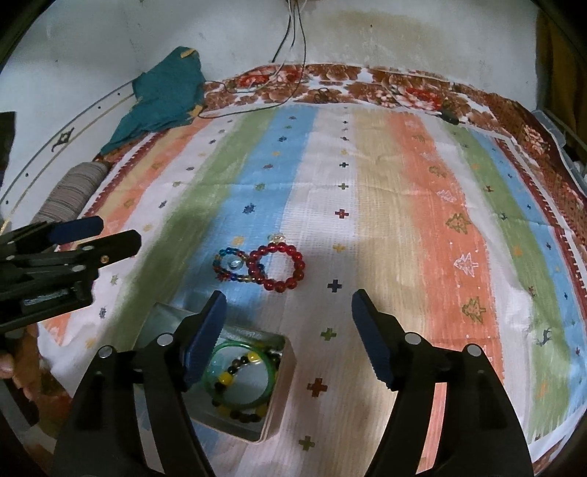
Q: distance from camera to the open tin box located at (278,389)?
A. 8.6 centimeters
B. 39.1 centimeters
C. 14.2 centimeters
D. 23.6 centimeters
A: C. 14.2 centimeters
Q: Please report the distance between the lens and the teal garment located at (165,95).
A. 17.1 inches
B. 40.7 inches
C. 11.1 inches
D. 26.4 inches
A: D. 26.4 inches
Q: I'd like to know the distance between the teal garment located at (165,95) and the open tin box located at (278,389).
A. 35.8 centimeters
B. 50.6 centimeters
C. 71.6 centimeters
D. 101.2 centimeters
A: D. 101.2 centimeters
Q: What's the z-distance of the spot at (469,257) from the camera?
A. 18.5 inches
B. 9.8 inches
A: B. 9.8 inches
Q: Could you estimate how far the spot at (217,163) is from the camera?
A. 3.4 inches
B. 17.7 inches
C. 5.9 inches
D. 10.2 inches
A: B. 17.7 inches
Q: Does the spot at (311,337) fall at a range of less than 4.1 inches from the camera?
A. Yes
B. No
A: B. No
